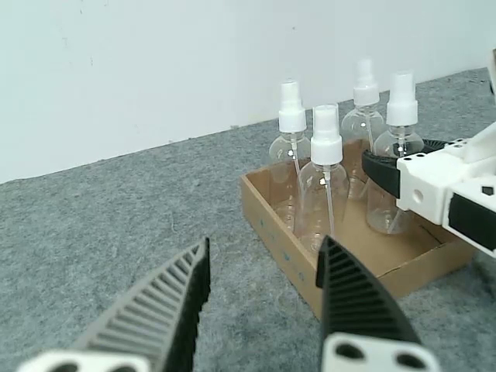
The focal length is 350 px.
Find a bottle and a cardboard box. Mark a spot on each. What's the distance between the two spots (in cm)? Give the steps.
Bottle: at (324, 181), depth: about 24.6 cm
Cardboard box: at (426, 240), depth: about 29.9 cm
Offset in the image plane: about 11.0 cm
Depth offset = 29.9 - 24.6 = 5.3 cm
Distance = sqrt(offset in the image plane^2 + depth offset^2) = sqrt(11.0^2 + 5.3^2) = 12.2 cm
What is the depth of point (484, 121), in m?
0.438
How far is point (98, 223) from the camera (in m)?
0.336
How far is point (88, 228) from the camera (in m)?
0.332
